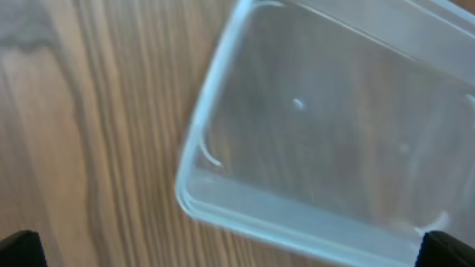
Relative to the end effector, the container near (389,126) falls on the right.
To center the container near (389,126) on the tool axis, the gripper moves 14.2 cm to the right and 10.0 cm down.
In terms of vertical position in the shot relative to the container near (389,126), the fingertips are further down.
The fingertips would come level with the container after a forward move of 25.0 cm.
